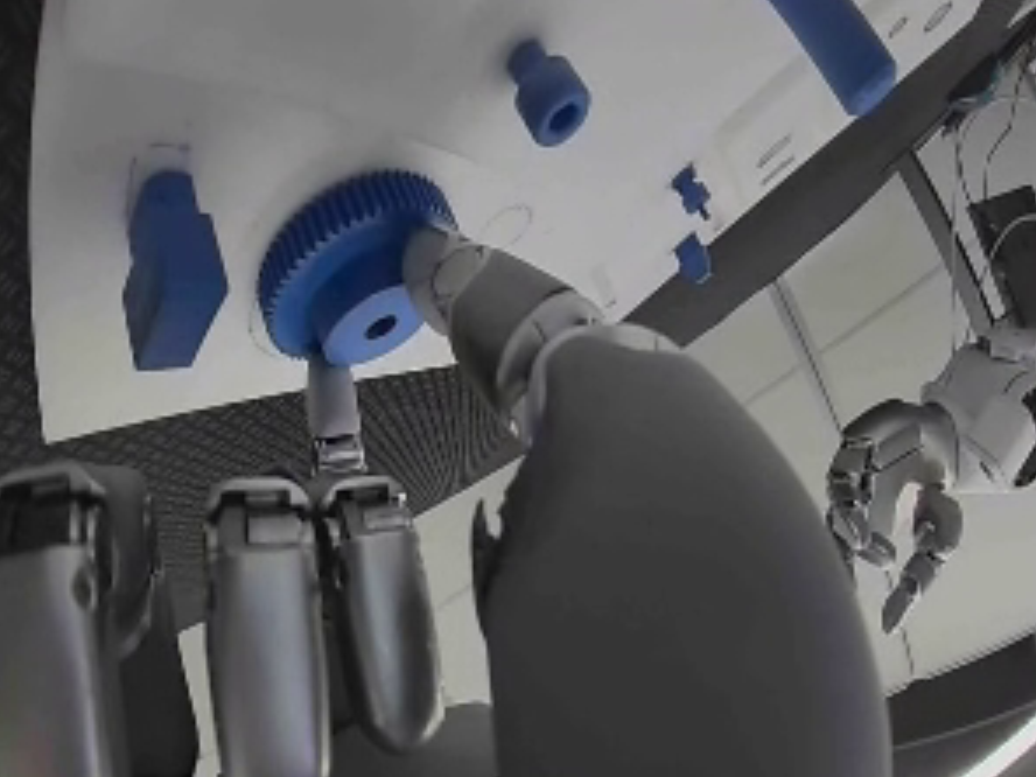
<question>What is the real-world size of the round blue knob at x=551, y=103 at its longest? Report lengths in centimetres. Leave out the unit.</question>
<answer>1.8</answer>
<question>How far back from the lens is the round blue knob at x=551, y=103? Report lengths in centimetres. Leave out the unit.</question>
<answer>7.9</answer>
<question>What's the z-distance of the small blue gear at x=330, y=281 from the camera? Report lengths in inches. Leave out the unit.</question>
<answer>4.8</answer>
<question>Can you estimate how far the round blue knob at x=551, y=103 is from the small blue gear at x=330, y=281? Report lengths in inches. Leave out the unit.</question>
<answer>2.7</answer>
